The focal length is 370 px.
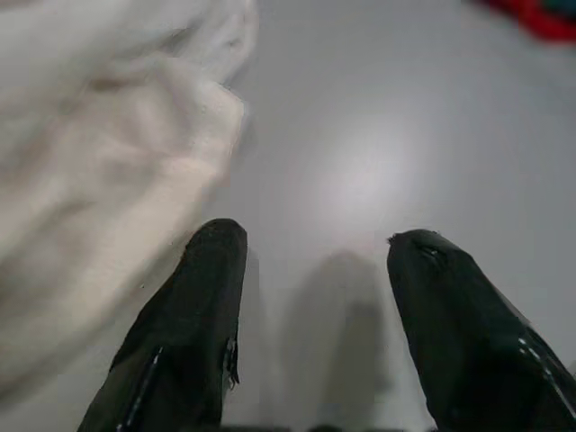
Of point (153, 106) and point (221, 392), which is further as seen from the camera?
point (153, 106)

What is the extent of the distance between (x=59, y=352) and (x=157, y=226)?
0.039 m

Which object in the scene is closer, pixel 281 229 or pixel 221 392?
pixel 221 392

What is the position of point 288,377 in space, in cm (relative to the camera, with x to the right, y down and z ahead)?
(-0.1, 4.4, 9.9)

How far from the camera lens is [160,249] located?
102 mm

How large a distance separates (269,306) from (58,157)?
0.232ft

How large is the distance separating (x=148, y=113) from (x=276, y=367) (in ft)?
0.285

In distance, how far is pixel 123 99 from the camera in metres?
0.115

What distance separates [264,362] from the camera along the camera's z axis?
10.0 cm

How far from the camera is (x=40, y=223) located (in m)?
0.094

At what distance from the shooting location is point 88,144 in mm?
103

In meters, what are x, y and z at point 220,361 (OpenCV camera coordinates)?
(-0.013, 0.027, 0.069)

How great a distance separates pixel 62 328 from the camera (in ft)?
0.289

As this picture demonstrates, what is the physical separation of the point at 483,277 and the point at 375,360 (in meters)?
0.048

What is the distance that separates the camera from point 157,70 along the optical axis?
0.122 metres

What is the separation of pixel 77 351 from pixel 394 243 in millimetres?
85

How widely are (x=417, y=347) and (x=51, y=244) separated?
0.303 ft

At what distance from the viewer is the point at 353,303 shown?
11.3cm

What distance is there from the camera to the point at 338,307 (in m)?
0.112

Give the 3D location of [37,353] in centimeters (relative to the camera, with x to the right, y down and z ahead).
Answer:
(-6.1, 3.3, 8.7)
